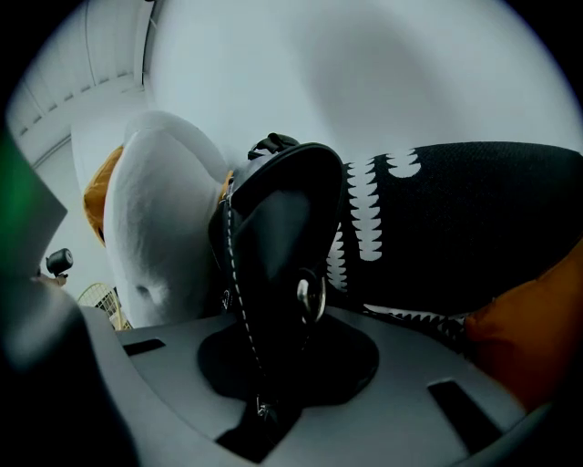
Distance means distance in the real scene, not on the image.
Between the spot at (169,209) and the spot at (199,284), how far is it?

Around 6.5 in.

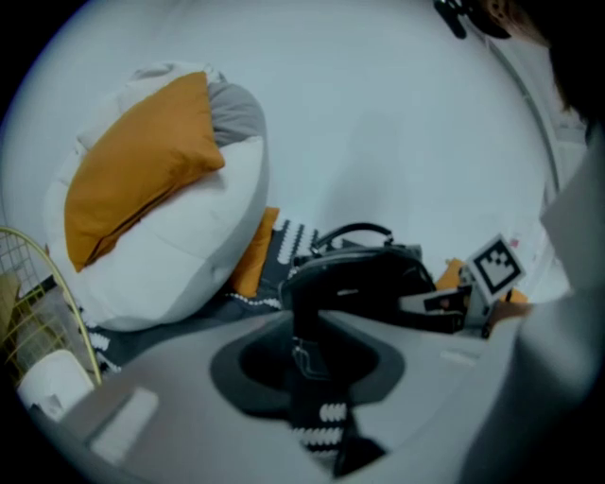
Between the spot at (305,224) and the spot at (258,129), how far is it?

Around 16.1 in.

